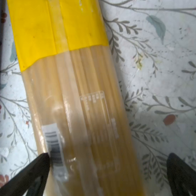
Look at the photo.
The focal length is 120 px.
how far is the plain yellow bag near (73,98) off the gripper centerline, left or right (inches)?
With respect to the gripper tips, the lateral displacement of the plain yellow bag near (73,98) is 1.0 inches left.
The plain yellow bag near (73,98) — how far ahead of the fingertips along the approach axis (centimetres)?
Depth-wise, along the approach, the plain yellow bag near (73,98) lies in front of the fingers by 1.6 centimetres.
